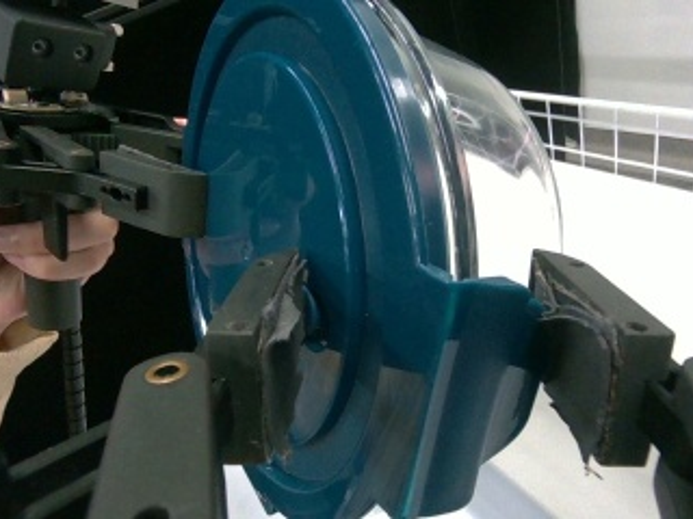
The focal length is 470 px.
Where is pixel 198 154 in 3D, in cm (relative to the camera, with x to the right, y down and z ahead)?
(-6.0, -4.3, 19.7)

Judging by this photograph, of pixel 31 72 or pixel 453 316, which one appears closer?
pixel 453 316

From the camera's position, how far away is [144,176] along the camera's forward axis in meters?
0.167

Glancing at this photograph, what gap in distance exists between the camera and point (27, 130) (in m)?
0.181

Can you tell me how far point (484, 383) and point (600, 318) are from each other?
0.069ft

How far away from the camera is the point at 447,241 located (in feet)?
0.261

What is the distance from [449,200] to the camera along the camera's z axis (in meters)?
0.080

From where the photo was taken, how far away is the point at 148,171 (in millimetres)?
167

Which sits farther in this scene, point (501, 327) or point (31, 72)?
point (31, 72)

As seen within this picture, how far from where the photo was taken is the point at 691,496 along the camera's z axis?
5.7cm

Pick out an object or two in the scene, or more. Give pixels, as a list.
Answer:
- dark blue lid (276,163)

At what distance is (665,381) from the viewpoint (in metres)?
0.066

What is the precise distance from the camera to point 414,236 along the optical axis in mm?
78

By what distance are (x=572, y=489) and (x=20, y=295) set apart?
1.244 ft

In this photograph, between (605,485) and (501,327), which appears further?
(605,485)

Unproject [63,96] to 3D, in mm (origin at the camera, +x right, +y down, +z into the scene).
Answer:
(-132, -77, 228)

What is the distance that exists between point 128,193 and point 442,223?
124mm
